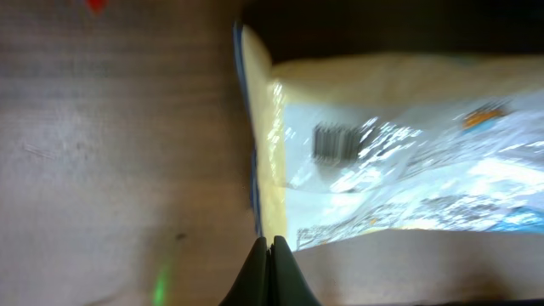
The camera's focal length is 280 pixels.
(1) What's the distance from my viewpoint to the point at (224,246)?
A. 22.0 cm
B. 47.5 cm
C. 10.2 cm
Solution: A.
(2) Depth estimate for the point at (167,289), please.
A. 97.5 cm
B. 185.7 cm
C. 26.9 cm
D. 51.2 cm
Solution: C.
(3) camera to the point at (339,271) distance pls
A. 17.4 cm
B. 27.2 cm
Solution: B.
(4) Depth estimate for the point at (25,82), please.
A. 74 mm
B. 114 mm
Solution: B.
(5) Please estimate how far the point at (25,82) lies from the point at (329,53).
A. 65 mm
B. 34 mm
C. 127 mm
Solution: C.
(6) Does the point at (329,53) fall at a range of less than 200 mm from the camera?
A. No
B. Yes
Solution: B.
